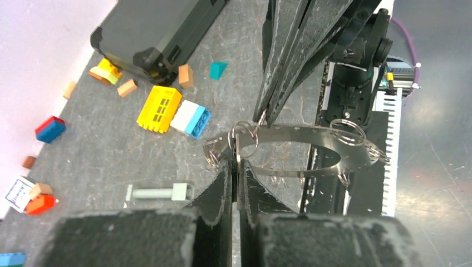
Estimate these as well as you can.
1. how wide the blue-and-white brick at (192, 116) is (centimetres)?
6.7 cm
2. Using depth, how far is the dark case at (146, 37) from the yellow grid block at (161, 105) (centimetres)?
15.3 cm
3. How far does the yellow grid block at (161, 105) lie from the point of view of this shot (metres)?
0.553 m
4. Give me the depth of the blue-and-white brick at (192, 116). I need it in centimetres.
49.7 cm
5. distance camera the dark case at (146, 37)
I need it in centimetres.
53.1 cm
